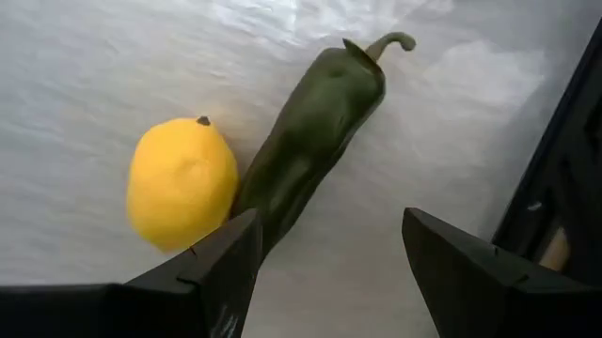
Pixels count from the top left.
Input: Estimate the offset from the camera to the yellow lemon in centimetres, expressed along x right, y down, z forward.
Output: (-5.3, 0.5, 13.1)
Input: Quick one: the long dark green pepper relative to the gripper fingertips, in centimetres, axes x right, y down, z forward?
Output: (-0.8, -3.2, 2.5)
